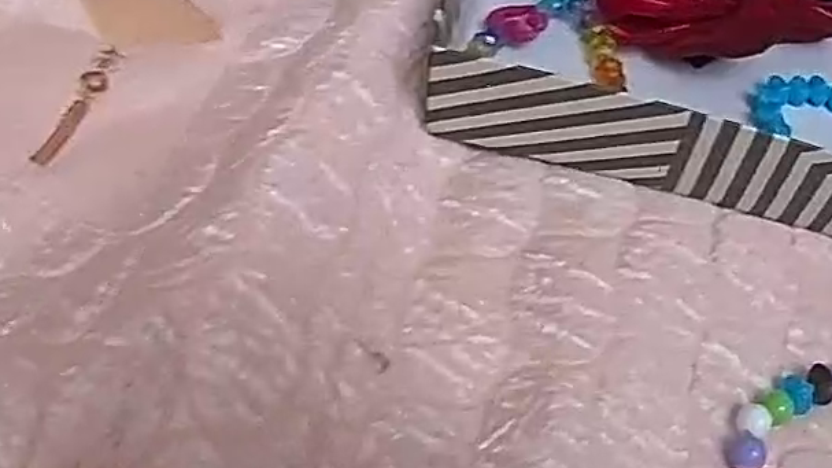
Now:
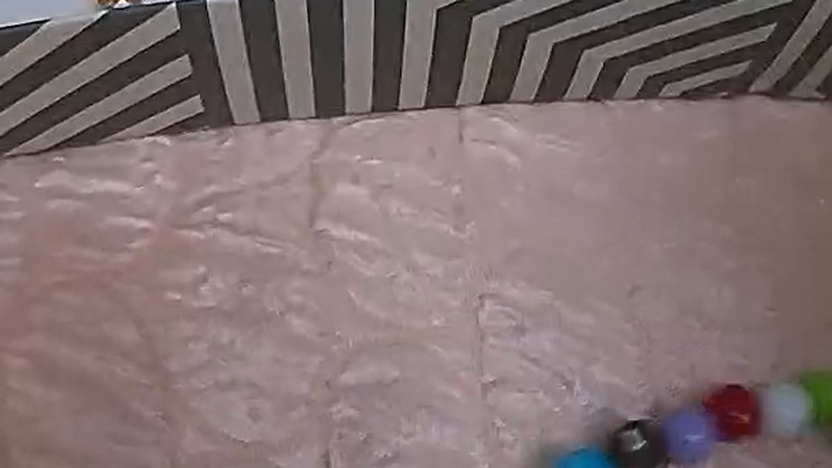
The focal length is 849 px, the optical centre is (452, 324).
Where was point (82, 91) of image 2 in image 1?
[608, 137]
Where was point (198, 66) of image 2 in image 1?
[679, 150]
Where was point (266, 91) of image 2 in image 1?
[704, 177]
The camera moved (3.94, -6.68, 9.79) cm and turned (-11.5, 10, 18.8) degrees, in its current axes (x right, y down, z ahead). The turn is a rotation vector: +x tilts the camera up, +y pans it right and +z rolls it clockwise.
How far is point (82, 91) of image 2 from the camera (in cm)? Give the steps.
Same point in image 1: (608, 137)
Lens distortion: too large to triangulate
Estimated depth ~ 12.9 cm
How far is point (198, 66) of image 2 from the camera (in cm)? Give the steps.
Same point in image 1: (679, 150)
Lens distortion: too large to triangulate
Estimated depth ~ 12.9 cm
